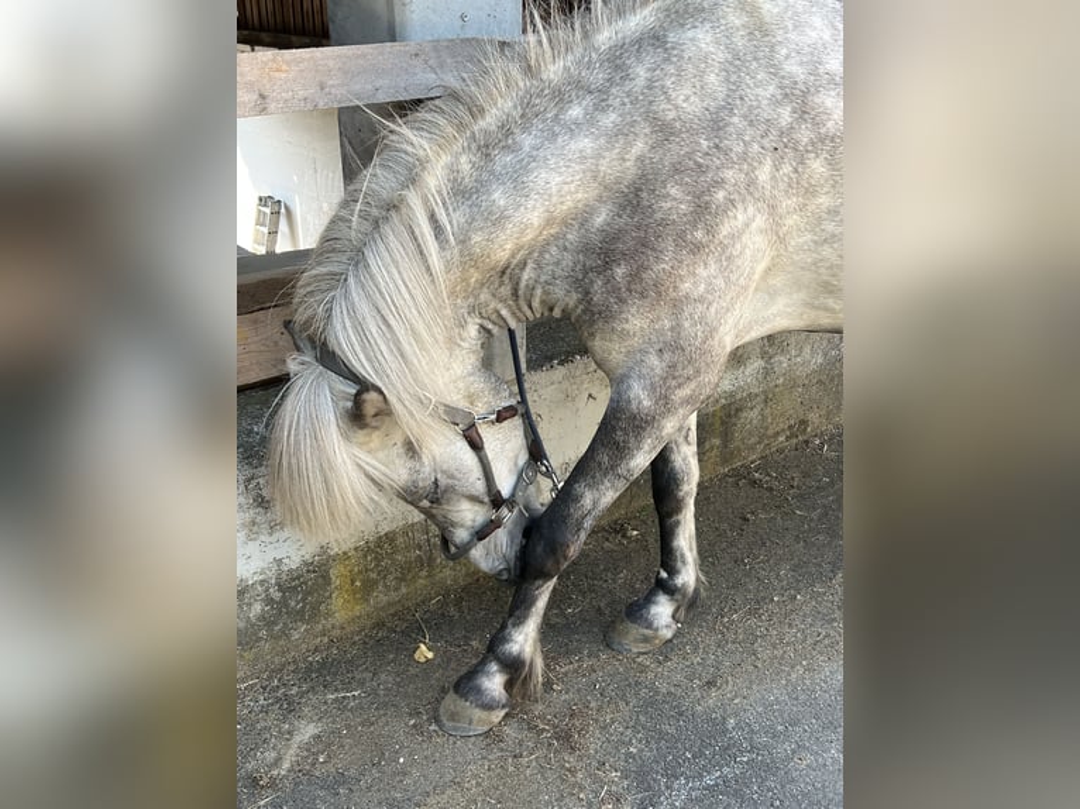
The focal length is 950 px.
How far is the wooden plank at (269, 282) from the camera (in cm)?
261.5
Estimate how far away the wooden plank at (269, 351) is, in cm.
256.4
